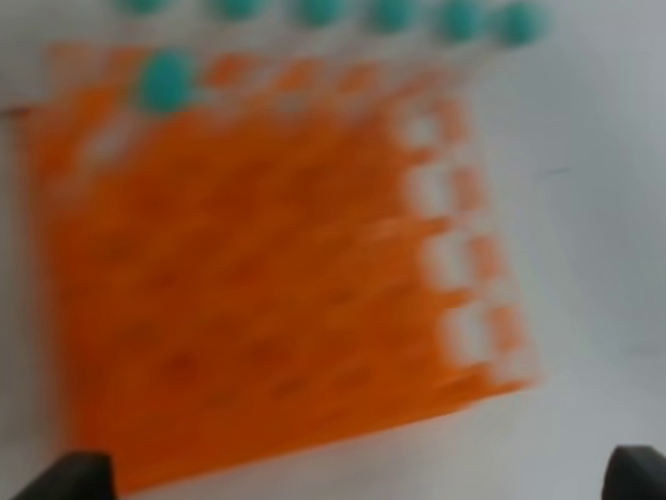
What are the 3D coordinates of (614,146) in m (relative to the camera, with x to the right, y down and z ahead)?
(0.192, -0.070, 0.643)

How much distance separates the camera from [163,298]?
1.217 feet

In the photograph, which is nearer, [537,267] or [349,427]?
[349,427]

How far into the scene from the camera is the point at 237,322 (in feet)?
1.266

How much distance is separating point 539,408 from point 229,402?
211 millimetres

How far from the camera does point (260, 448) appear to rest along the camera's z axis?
1.224 ft

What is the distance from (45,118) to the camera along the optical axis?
401 millimetres

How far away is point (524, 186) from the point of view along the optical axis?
57.4cm

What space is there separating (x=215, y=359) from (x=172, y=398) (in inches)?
1.00

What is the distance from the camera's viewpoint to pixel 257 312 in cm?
39.4

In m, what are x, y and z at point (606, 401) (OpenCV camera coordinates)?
(0.160, 0.089, 0.544)

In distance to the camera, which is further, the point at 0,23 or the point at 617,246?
the point at 617,246

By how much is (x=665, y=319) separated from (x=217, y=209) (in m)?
0.339

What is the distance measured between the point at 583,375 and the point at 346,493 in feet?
0.618

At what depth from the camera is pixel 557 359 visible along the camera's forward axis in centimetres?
53.4

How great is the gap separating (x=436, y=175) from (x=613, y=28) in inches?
9.75

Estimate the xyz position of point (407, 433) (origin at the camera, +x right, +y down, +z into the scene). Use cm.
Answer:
(3.7, 9.0, 45.3)

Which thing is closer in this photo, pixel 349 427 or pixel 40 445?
pixel 40 445

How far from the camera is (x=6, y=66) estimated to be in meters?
0.412

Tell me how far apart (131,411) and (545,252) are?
303 millimetres

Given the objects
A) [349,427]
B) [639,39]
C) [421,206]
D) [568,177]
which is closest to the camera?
[349,427]

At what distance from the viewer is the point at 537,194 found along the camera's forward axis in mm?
579

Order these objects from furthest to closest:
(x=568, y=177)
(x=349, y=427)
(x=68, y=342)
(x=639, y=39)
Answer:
(x=639, y=39)
(x=568, y=177)
(x=349, y=427)
(x=68, y=342)
